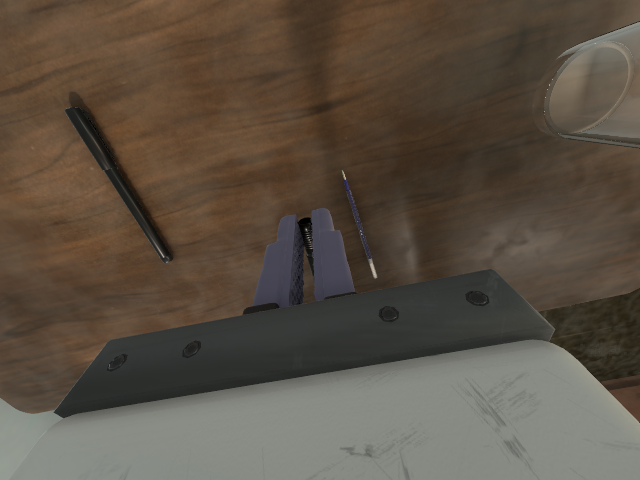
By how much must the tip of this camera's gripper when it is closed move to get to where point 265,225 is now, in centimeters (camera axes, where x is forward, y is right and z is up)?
(10.0, -4.9, 0.6)

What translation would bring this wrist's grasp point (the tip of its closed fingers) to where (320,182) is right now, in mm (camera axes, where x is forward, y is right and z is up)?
(82, 8, 46)

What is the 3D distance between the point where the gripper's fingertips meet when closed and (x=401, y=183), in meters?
0.129

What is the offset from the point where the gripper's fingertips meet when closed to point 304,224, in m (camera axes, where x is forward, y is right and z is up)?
(-0.011, -0.001, 0.000)

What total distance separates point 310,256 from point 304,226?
0.073 ft

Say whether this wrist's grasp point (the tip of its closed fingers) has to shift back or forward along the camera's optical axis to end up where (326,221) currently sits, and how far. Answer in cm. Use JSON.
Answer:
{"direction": "back", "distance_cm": 2.2}

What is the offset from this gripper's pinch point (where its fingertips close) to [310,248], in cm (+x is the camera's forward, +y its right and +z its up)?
(-0.2, 0.2, -1.4)

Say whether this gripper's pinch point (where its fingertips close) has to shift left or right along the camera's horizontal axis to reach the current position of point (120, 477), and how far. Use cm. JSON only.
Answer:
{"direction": "left", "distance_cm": 2.6}

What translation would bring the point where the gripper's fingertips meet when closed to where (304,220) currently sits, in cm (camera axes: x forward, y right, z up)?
(-0.4, -0.2, 0.3)

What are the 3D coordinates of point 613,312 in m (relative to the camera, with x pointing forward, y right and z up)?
(1.311, 1.582, -0.391)

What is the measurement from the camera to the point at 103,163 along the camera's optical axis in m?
0.212

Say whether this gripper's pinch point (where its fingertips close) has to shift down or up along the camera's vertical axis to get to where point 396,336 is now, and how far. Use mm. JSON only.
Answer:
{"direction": "down", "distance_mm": 30}

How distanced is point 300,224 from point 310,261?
27 millimetres

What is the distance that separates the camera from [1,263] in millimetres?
266

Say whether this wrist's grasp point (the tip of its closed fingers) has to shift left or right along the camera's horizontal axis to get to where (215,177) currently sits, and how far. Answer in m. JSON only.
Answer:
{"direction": "left", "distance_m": 0.091}

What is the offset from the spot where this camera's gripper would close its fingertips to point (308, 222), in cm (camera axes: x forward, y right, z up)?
(-0.4, 0.1, 0.2)

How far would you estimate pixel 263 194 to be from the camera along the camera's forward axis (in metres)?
0.238

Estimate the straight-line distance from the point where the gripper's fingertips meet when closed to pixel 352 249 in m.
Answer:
0.123

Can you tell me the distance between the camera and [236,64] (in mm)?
192
